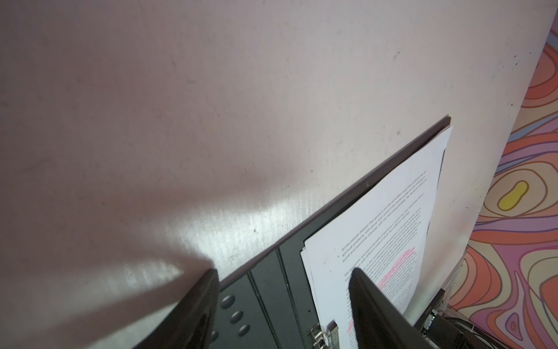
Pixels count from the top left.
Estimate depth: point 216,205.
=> 8.4 cm
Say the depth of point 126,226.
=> 6.7 cm
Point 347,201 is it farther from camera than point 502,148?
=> no
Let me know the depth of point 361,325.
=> 8.3 cm
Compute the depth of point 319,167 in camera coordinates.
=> 11.4 cm
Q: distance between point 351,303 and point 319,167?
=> 6.6 cm
